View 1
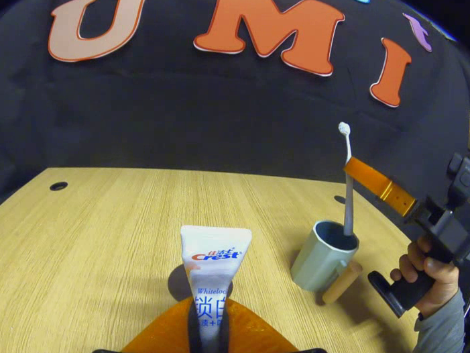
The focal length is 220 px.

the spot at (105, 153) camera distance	62.1 cm.
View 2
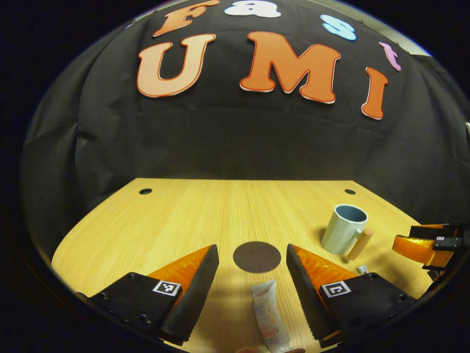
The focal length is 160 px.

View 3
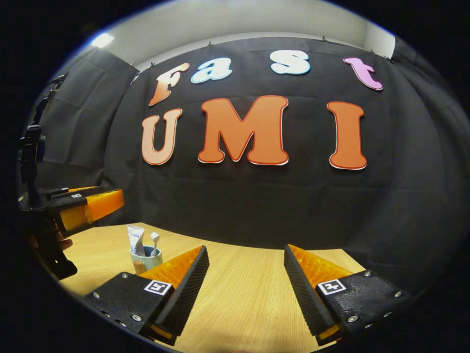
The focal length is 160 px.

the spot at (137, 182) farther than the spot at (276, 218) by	29.9 cm.
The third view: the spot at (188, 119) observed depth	66.9 cm.
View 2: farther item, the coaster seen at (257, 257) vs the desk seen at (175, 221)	The desk.
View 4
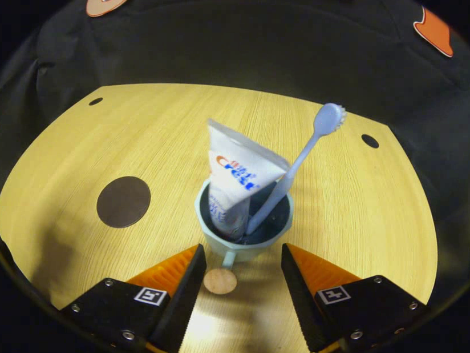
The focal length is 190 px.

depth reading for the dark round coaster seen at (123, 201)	21.1 cm.
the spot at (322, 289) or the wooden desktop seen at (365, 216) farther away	The wooden desktop seen at (365, 216).
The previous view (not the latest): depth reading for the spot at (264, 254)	52.0 cm.
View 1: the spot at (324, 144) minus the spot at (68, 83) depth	31.4 cm.
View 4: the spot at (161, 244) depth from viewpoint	17.7 cm.
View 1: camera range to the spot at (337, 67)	57.8 cm.
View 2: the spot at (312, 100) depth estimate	43.4 cm.
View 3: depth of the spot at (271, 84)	52.9 cm.
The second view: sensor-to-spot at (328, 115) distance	46.5 cm.
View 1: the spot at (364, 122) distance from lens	72.4 cm.
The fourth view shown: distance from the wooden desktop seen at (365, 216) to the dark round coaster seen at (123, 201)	33.9 cm.
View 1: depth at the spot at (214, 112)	62.7 cm.
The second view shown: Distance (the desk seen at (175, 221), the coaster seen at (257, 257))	21.2 cm.
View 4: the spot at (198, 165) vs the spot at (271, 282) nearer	The spot at (271, 282).
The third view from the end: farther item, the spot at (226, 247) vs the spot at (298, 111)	The spot at (298, 111).
